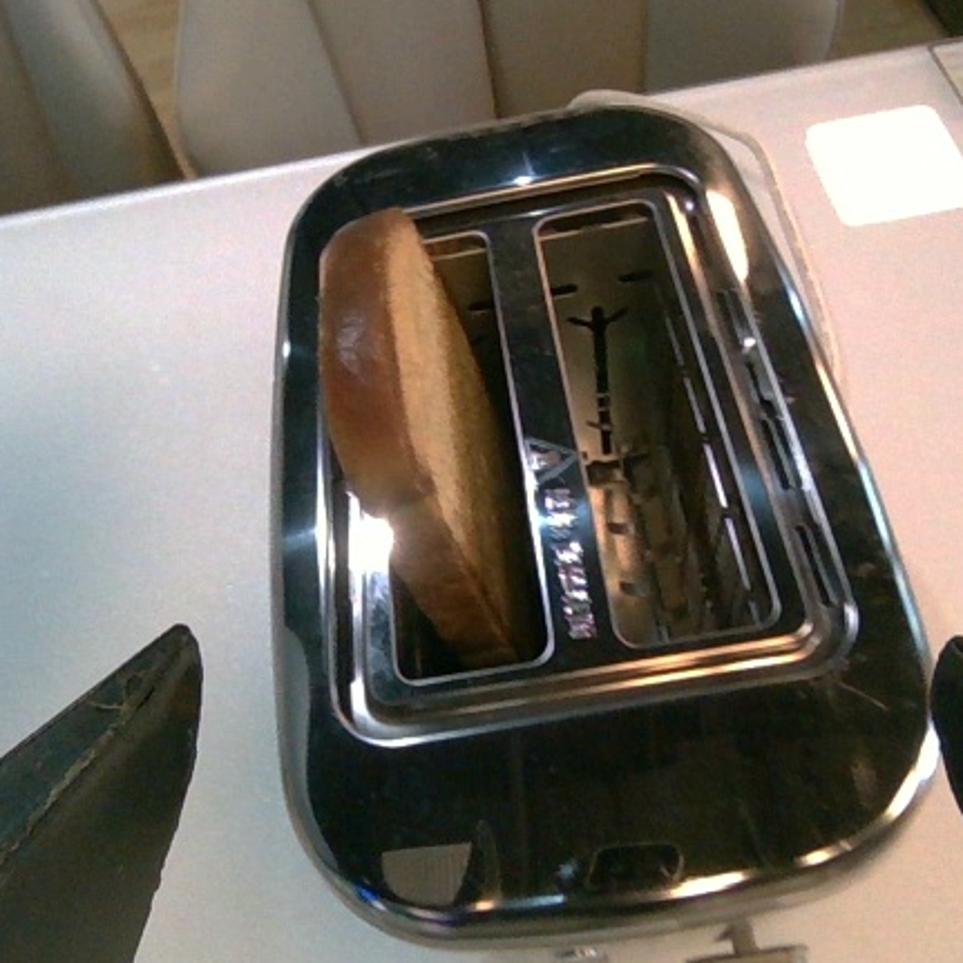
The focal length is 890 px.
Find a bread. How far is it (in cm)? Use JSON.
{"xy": [418, 443], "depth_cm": 20.5}
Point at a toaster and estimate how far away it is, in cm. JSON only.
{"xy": [707, 742], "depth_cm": 18.8}
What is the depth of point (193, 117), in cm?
64.4
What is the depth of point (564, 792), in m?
0.187
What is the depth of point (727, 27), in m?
0.672
